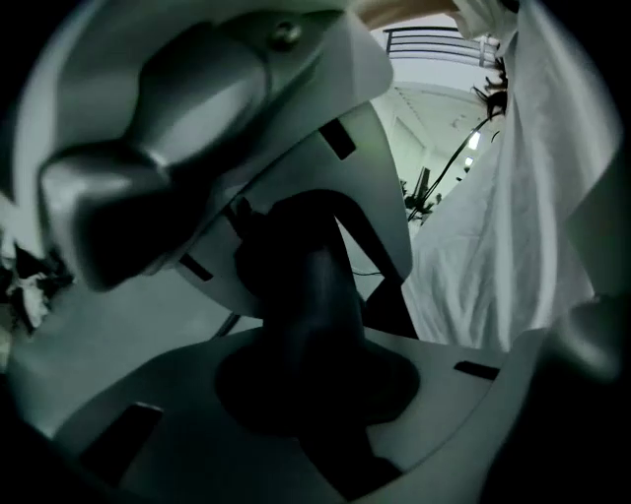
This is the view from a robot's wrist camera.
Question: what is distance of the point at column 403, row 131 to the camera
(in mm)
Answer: 2693 millimeters

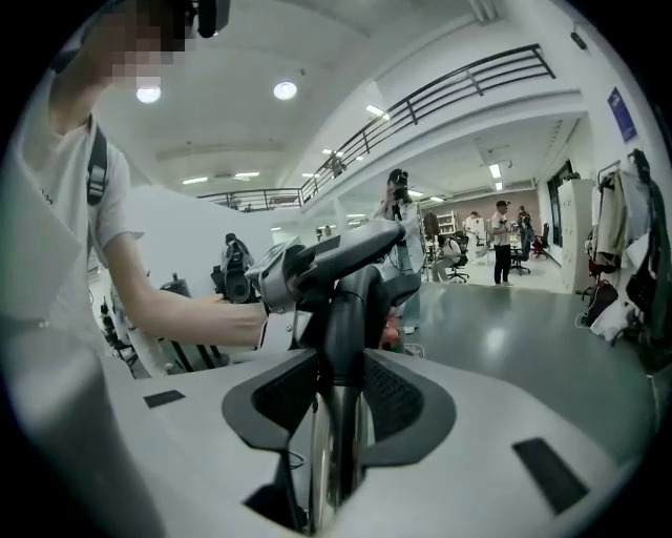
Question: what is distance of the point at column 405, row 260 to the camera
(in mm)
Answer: 1415 millimeters

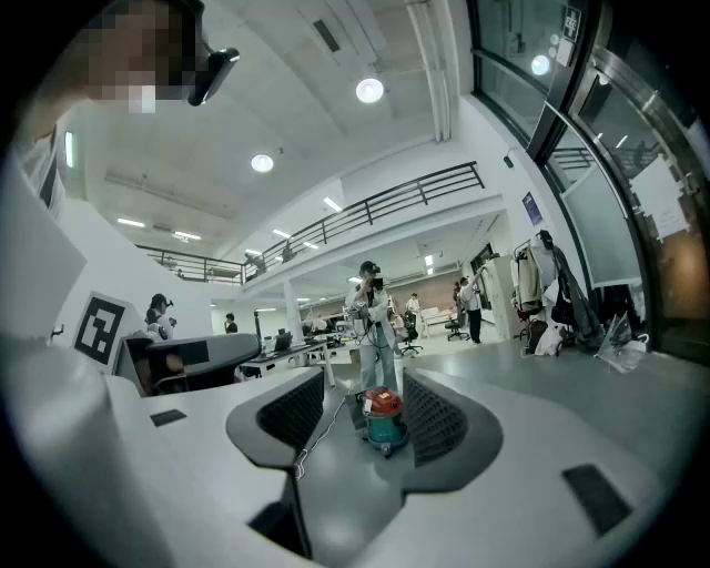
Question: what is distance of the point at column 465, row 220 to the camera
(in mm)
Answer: 2801 millimeters

